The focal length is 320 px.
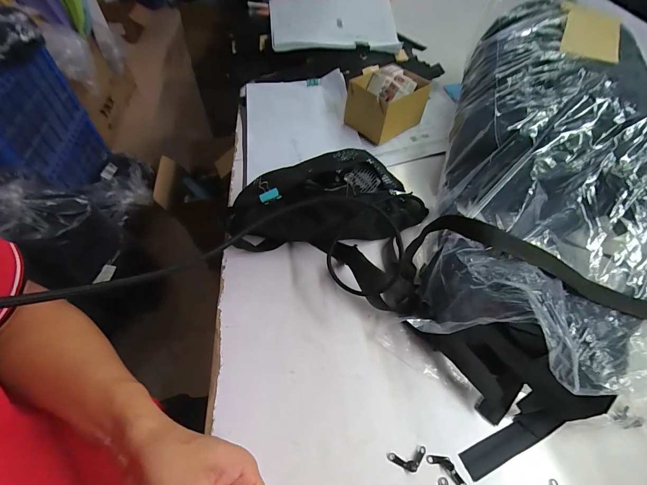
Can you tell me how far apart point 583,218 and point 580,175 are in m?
0.058

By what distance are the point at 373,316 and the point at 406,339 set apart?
4.8 cm

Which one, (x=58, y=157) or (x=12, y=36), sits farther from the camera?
(x=58, y=157)

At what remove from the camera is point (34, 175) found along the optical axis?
3.388ft

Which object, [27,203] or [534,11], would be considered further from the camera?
[27,203]

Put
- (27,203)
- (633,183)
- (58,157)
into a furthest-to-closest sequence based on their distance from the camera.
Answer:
(58,157)
(27,203)
(633,183)

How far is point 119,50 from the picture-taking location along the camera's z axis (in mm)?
1817

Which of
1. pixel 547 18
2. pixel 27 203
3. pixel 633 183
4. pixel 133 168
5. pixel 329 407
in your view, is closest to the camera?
pixel 329 407

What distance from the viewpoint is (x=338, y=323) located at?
0.405m

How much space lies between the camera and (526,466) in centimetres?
31.8

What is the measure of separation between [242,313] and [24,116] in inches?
51.72

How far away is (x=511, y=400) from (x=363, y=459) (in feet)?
0.579

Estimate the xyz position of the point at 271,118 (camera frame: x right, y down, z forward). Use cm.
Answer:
(-10.7, -25.6, 65.7)

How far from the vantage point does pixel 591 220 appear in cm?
39.5

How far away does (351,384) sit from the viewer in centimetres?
36.4

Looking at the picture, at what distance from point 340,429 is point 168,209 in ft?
3.019

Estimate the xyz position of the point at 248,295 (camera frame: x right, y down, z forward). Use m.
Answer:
(-0.100, 0.071, 0.427)

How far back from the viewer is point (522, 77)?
17.84 inches

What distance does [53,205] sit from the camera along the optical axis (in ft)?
2.983

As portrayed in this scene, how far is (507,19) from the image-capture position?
58.4 cm

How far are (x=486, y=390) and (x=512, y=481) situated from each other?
0.264 feet

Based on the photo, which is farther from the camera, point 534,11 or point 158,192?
point 158,192

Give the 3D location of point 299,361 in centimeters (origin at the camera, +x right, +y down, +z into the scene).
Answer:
(-2.9, 14.1, 37.7)
